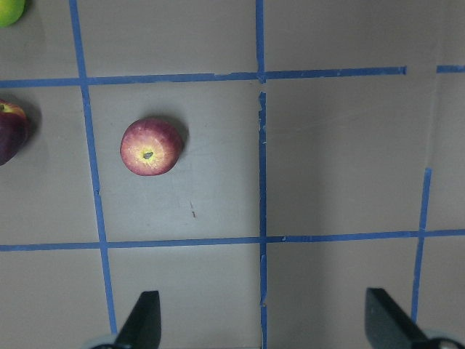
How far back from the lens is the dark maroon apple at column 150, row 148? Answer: 41.0 cm
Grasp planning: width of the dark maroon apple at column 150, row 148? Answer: 7.1 cm
